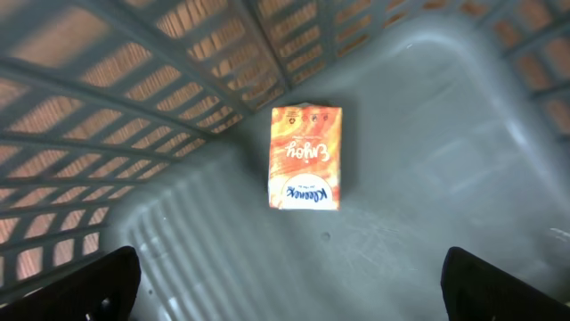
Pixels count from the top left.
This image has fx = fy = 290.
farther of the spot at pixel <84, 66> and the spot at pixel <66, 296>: spot at pixel <84, 66>
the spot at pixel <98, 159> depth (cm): 16.3
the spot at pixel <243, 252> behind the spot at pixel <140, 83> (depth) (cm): 12.2
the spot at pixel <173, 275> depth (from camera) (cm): 25.5
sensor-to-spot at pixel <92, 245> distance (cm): 23.8
